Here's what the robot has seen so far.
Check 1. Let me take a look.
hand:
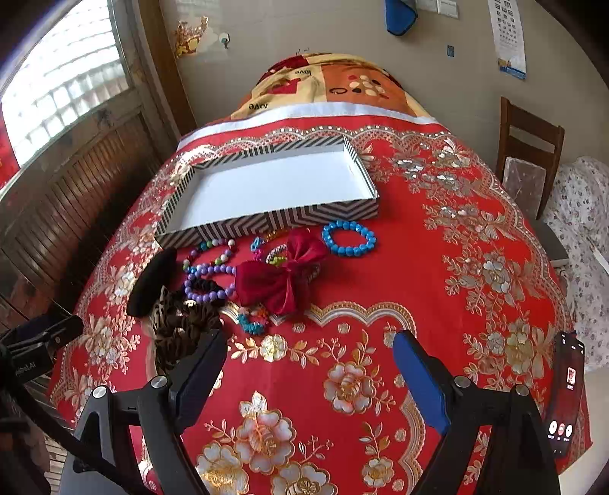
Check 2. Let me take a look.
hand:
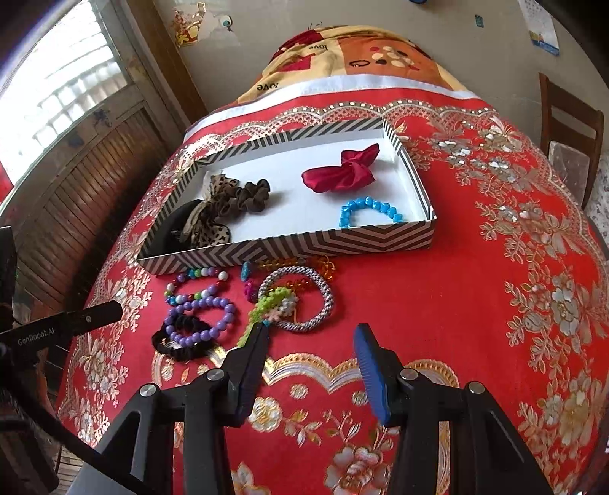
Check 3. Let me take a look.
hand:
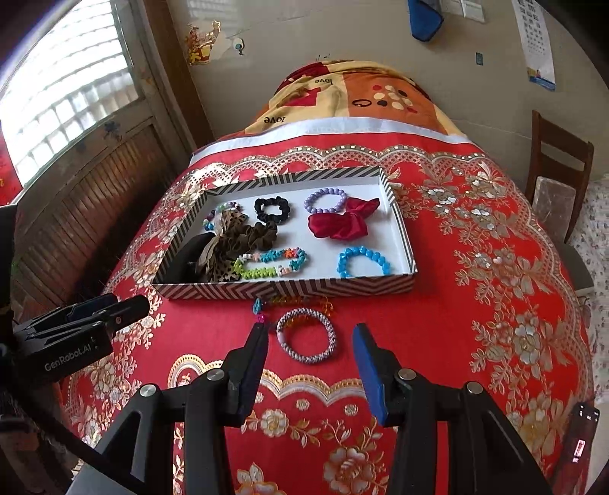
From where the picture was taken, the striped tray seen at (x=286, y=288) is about 243 millimeters away.
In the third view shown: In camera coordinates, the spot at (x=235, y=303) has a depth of 274 millimeters.
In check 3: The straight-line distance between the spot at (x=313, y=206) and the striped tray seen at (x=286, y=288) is 173 millimeters.
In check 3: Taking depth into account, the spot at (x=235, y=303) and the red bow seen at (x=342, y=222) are 169 millimeters apart.
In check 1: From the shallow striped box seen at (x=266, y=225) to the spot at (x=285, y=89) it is 491 millimeters.
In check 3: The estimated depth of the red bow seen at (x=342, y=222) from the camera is 295 millimeters.
